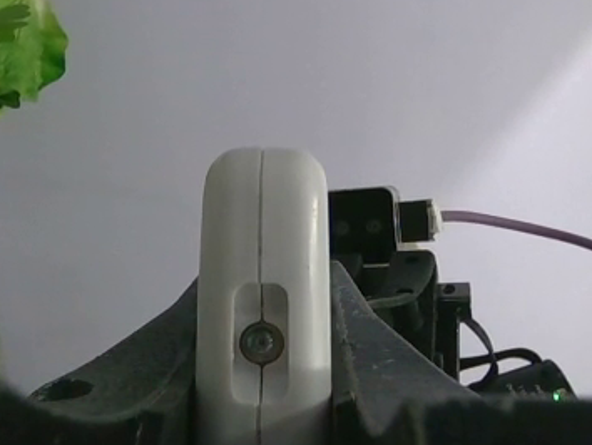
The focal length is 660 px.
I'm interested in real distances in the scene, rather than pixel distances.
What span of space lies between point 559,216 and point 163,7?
61.0 centimetres

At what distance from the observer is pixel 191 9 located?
0.836 meters

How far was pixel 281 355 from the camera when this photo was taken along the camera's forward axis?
3.18 inches

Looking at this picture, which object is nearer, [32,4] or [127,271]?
[32,4]

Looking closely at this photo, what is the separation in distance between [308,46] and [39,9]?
351 millimetres

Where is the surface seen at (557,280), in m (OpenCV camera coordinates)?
(0.371, 0.081, 0.921)

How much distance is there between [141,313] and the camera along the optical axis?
2.671ft

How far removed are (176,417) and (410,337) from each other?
0.227m

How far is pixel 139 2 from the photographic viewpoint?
827mm

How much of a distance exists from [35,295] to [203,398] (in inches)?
30.68

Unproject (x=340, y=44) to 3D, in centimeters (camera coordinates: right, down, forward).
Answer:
(6.0, -23.9, 86.6)

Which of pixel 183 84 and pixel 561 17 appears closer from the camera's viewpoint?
pixel 183 84

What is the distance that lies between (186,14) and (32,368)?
0.477 metres

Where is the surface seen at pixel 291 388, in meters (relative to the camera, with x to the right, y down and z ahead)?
(0.000, 0.020, 0.080)

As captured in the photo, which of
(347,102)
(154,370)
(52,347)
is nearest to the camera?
(154,370)

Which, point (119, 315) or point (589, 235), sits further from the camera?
point (589, 235)

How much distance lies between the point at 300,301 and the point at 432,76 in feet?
2.789

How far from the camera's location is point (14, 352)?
788mm

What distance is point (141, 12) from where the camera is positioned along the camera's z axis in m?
0.827

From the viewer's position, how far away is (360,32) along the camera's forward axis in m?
0.870

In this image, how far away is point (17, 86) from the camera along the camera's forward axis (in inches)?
22.77

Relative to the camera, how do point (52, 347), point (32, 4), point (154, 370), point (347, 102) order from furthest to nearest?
1. point (347, 102)
2. point (52, 347)
3. point (32, 4)
4. point (154, 370)

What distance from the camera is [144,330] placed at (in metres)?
0.101
